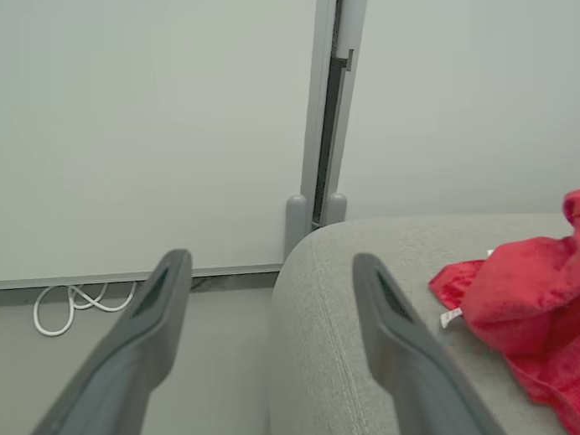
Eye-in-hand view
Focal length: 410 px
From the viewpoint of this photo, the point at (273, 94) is 69.6 centimetres away.
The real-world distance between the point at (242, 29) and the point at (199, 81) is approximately 10.3 centimetres.
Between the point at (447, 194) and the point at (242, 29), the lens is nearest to the point at (242, 29).
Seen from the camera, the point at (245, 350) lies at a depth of 76.6 centimetres.
